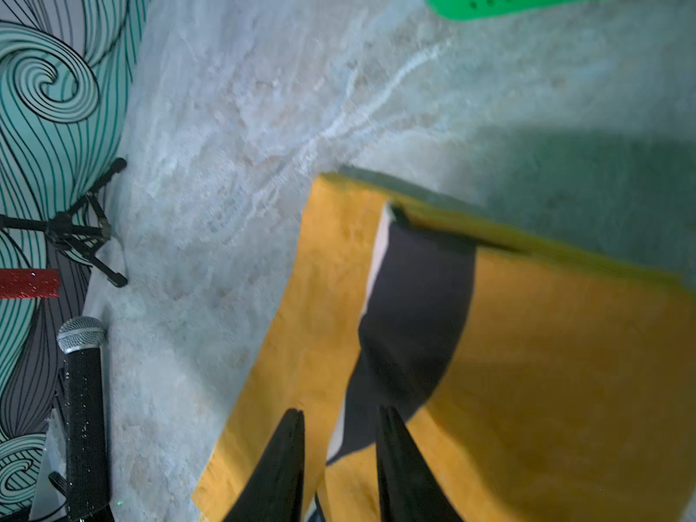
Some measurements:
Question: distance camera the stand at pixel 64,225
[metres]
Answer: approx. 0.400 metres

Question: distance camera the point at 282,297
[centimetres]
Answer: approx. 20.8 centimetres

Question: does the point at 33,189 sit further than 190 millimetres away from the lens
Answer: yes

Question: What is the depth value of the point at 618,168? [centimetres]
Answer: approx. 12.0 centimetres

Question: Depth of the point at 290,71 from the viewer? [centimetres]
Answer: approx. 23.9 centimetres

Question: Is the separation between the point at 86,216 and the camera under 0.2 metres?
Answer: no

